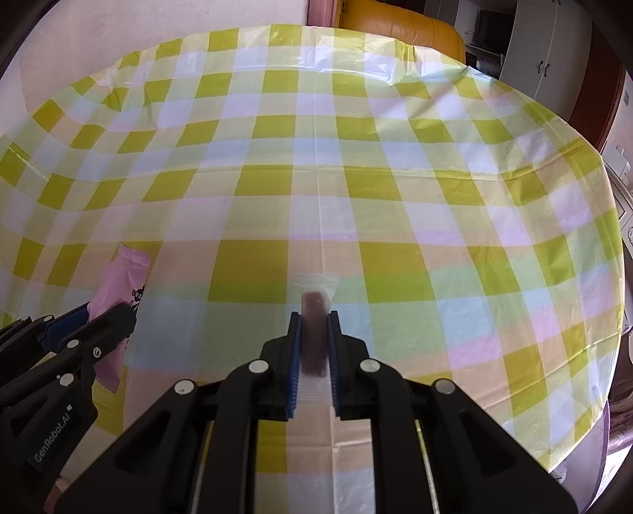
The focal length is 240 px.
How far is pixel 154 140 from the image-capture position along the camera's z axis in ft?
0.899

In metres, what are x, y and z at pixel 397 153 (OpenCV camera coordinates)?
(0.104, -0.136, 0.275)

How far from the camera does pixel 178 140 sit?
10.86 inches

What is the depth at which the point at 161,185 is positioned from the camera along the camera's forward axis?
0.229 m

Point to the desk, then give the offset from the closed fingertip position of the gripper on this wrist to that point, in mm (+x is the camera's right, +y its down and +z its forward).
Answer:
[395,189], offset (84, -111, 111)

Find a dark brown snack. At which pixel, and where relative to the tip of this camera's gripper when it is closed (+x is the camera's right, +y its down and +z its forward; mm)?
[314,316], offset (-2, -9, -13)

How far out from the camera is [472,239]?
20.9cm

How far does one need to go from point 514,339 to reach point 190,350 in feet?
0.830

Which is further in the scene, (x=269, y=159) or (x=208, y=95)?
(x=208, y=95)

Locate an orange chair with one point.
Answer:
(400, 23)

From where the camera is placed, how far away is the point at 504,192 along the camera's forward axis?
0.784ft

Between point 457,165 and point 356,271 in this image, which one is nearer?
point 356,271

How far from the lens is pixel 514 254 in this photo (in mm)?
201

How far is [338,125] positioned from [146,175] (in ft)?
0.859

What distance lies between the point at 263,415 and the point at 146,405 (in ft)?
0.365

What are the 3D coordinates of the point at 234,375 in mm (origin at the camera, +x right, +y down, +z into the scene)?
(-27, 38, 71)

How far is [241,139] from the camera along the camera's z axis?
0.276 meters

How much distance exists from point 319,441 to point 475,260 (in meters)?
0.199

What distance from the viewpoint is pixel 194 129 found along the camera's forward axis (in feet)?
0.937
